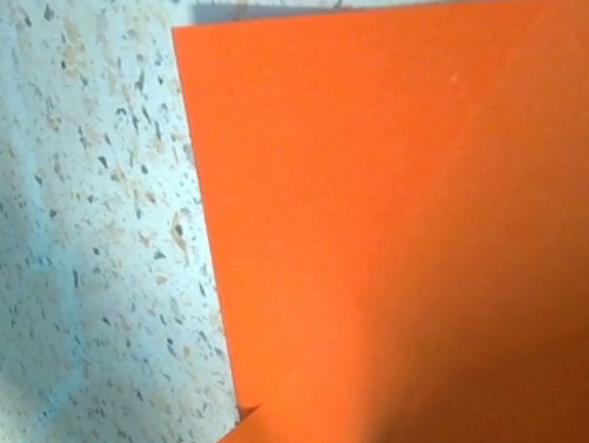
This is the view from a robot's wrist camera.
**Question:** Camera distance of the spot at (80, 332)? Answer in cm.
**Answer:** 15.2cm

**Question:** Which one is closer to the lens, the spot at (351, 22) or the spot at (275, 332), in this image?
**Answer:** The spot at (351, 22)

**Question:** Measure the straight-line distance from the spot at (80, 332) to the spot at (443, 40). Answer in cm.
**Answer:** 11.6cm

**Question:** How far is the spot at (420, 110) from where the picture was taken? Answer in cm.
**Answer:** 6.9cm

